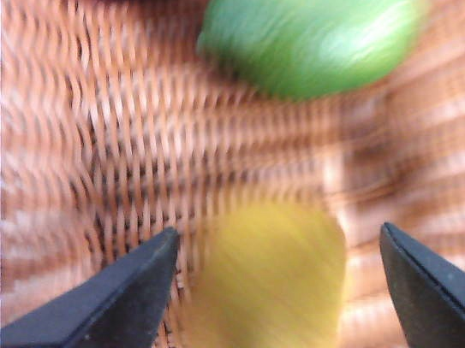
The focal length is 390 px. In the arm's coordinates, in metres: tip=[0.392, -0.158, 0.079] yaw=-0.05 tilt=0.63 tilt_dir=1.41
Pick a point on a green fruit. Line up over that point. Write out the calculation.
Green fruit: pixel (312, 19)
Going straight down, the gripper lands at: (283, 236)
Offset right in the picture ~ 0.010 m
Offset up in the picture ~ 0.069 m
Picture right, in the arm's axes = (cos(yaw), sin(yaw)) = (cos(-0.05), sin(-0.05)) = (0.999, -0.050)
Picture up, in the arm's axes = (-sin(yaw), cos(yaw)) = (0.050, 0.999)
Move = offset right * picture right + offset up * picture up = 0.010 * (0.999, -0.050) + 0.069 * (0.050, 0.999) = (0.013, 0.068) m
New position = tip + move = (0.392, -0.158) + (0.013, 0.068) = (0.405, -0.090) m
Length of the move = sqrt(0.013**2 + 0.068**2) = 0.069 m
Lined up already (within 0.02 m)? 0.069 >= 0.02, so no
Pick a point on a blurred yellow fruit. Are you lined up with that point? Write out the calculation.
Blurred yellow fruit: pixel (270, 275)
Going straight down, the gripper lands at: (283, 236)
Offset right in the picture ~ -0.004 m
Offset up in the picture ~ -0.011 m
Picture right, in the arm's axes = (cos(yaw), sin(yaw)) = (cos(-0.05), sin(-0.05)) = (0.999, -0.050)
Picture up, in the arm's axes = (-sin(yaw), cos(yaw)) = (0.050, 0.999)
Move = offset right * picture right + offset up * picture up = -0.004 * (0.999, -0.050) + (-0.011) * (0.050, 0.999) = (-0.005, -0.011) m
New position = tip + move = (0.392, -0.158) + (-0.005, -0.011) = (0.387, -0.169) m
Length of the move = sqrt((-0.005)**2 + (-0.011)**2) = 0.012 m
Lined up (within 0.02 m)? 0.012 < 0.02, so yes
